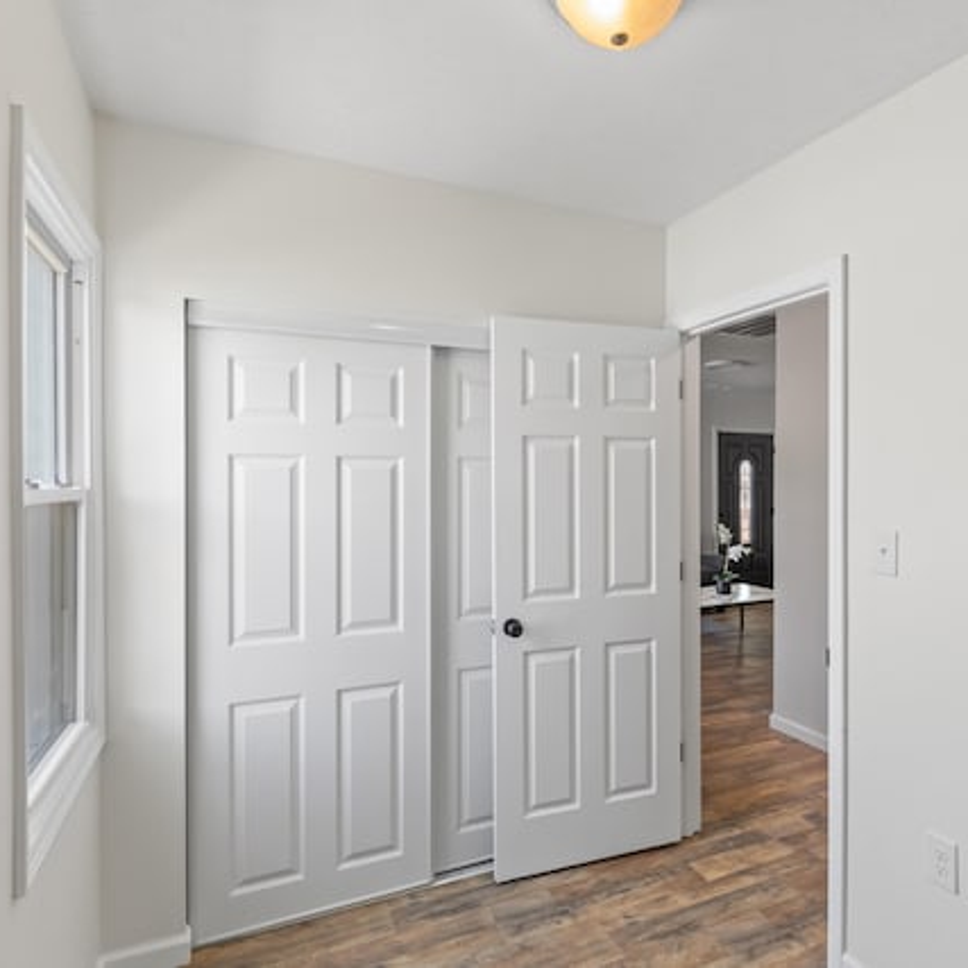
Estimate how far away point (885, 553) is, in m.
1.864
